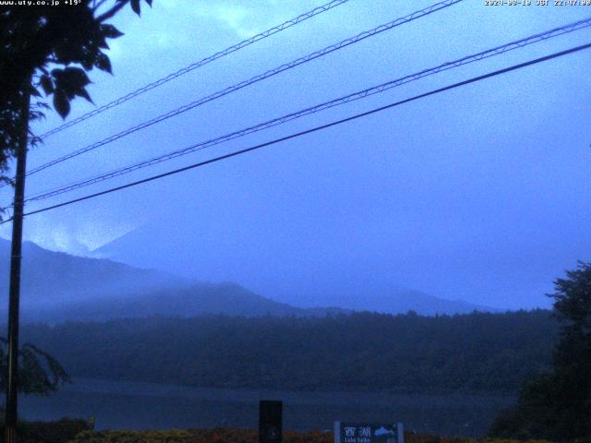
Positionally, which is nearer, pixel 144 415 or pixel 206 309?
pixel 144 415

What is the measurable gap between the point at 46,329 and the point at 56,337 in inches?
104

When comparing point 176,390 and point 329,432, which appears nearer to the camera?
point 329,432

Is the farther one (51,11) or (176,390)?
(176,390)

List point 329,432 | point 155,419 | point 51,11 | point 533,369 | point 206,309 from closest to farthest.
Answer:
point 51,11
point 329,432
point 155,419
point 533,369
point 206,309

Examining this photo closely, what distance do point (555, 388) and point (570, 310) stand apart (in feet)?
7.54

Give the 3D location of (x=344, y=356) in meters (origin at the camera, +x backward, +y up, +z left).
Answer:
(-34.78, -6.39, -2.33)

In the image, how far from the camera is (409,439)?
1270cm

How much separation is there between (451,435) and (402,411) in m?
6.51

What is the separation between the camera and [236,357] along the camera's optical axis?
38.2 metres

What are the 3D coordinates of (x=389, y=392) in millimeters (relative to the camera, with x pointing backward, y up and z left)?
(-28172, -6552, -3585)

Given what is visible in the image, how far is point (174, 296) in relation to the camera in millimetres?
74562

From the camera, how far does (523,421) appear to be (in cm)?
1903

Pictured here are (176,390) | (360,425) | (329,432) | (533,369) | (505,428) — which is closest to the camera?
(360,425)

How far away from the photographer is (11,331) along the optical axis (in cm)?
1355

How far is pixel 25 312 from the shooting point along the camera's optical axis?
68.1 metres

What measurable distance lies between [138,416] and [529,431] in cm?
1233

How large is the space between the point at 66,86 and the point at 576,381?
17.7 meters

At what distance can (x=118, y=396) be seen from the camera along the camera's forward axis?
102ft

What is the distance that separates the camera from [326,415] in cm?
2167

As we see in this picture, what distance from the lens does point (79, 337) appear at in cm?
4722

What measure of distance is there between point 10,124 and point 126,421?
17922 millimetres

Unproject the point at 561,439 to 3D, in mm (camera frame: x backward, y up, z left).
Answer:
(-16750, -4967, -6059)
